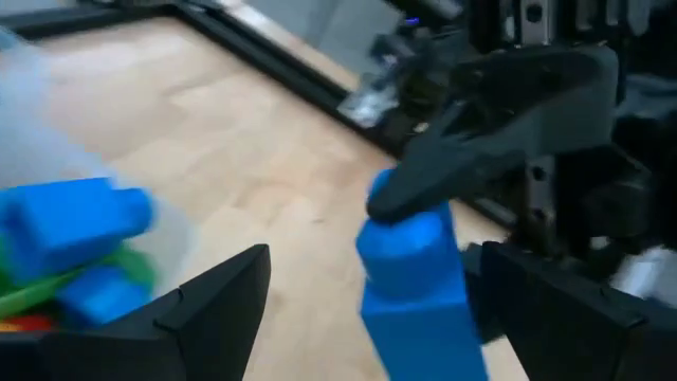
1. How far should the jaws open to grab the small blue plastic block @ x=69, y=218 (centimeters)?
roughly 3.9 centimeters
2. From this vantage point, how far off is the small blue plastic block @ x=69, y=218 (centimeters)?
roughly 14.9 centimeters
